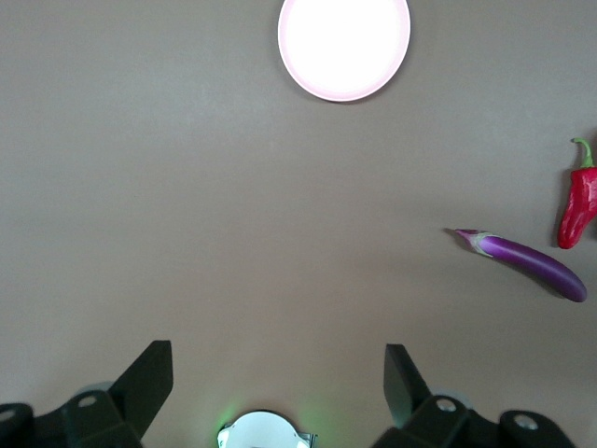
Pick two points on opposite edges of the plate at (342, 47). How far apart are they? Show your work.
True size ≈ 19.1 cm
Edges: (280, 50), (406, 50)
Apparent size = 406 - 280 = 126 px
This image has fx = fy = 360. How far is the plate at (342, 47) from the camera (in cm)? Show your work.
Depth = focal length * true size / apparent size = 360 * 19.1 / 126 = 54.6 cm
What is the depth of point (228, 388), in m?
0.725
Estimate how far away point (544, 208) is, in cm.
60.2
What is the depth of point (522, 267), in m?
0.625
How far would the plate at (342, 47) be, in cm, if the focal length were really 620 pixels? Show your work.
Depth = focal length * true size / apparent size = 620 * 19.1 / 126 = 94.0 cm
